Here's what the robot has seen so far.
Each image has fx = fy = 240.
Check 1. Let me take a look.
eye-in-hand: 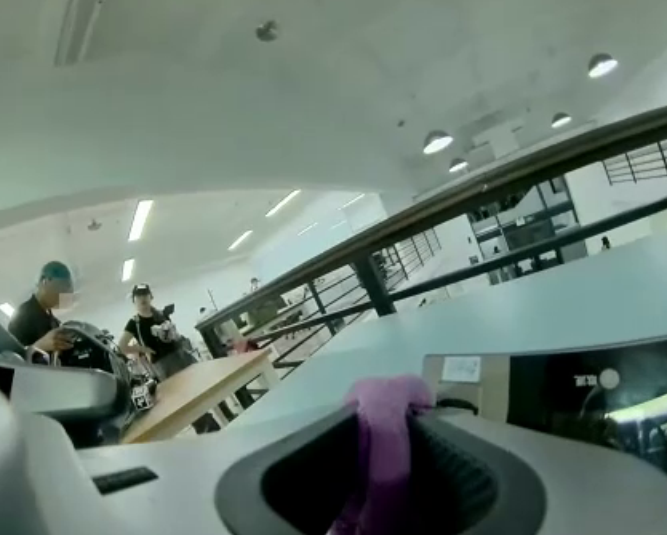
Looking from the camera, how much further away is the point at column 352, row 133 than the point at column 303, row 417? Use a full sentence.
In this image, the point at column 352, row 133 is behind the point at column 303, row 417 by roughly 363.0 centimetres.
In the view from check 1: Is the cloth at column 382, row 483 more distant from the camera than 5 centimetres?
Yes.
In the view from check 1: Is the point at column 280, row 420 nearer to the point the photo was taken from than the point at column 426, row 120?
Yes.
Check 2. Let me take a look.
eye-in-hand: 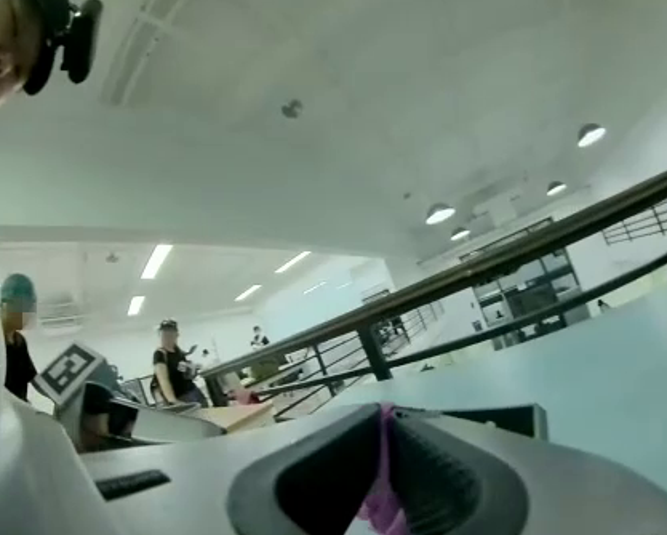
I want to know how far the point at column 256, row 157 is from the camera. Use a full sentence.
The point at column 256, row 157 has a depth from the camera of 303.5 centimetres.
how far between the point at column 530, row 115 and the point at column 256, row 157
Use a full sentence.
The actual distance between the point at column 530, row 115 and the point at column 256, row 157 is close to 444.4 centimetres.
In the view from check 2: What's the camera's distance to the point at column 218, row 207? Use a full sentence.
From where the picture was taken, the point at column 218, row 207 is about 258.7 centimetres away.
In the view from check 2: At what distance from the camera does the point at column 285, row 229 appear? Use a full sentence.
In camera coordinates, the point at column 285, row 229 has a depth of 323.3 centimetres.
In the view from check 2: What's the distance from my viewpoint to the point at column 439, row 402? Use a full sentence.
The camera is separated from the point at column 439, row 402 by 41.0 centimetres.
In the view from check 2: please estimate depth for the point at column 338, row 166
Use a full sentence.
Measured from the camera, the point at column 338, row 166 is 366.6 centimetres away.
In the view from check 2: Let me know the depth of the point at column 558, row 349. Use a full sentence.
Relative to the camera, the point at column 558, row 349 sits at a depth of 34.8 centimetres.
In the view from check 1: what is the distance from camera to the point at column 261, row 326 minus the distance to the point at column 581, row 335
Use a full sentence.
Depth-wise, the point at column 261, row 326 exceeds the point at column 581, row 335 by 213.7 centimetres.
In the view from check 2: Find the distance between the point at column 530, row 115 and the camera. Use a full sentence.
The point at column 530, row 115 is at a depth of 294.7 centimetres.
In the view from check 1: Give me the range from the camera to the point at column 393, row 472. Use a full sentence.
The range from the camera to the point at column 393, row 472 is 8.0 centimetres.
